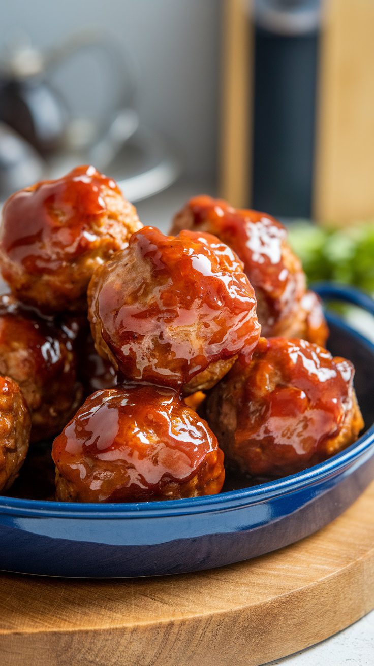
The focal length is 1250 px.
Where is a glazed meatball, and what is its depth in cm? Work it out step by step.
Pixel: (173, 309)
Edges: (89, 292), (259, 328)
Apparent size = √((259 - 89)² + (328 - 292)²) = 174 px
True size ≈ 4.1 cm
Distance from the camera = focal length · true size / apparent size = 1250 · 4.1 / 174 = 29.5 cm
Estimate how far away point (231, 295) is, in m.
0.29
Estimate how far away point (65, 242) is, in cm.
31.4
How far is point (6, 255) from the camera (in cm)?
32.0
